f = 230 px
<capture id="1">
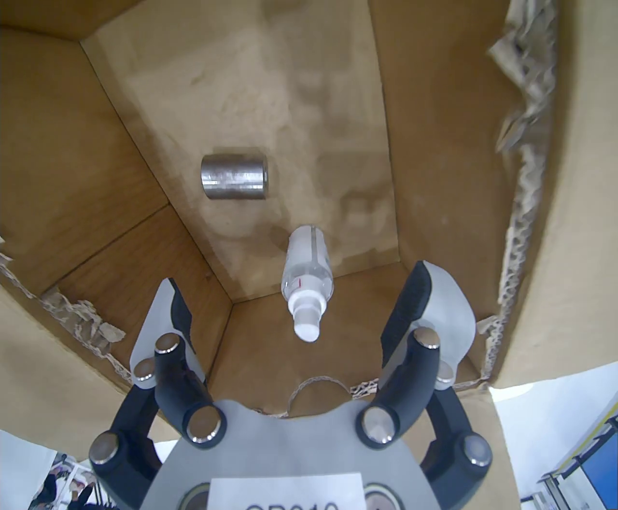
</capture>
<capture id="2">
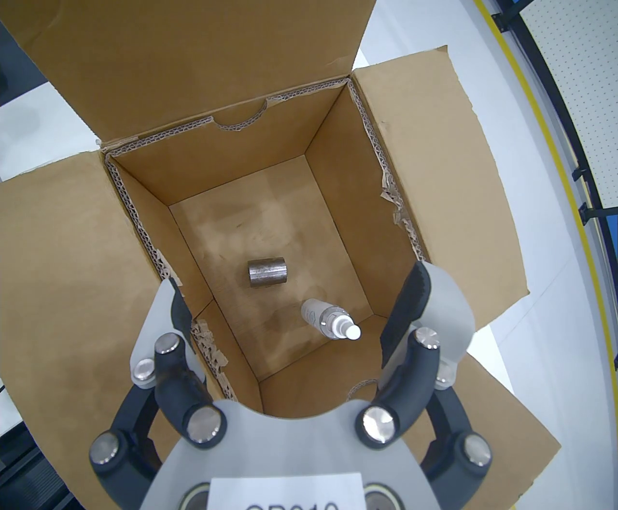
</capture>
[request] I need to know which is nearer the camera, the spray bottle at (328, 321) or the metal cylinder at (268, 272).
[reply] spray bottle
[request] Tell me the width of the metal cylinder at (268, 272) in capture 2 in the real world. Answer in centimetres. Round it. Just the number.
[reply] 5
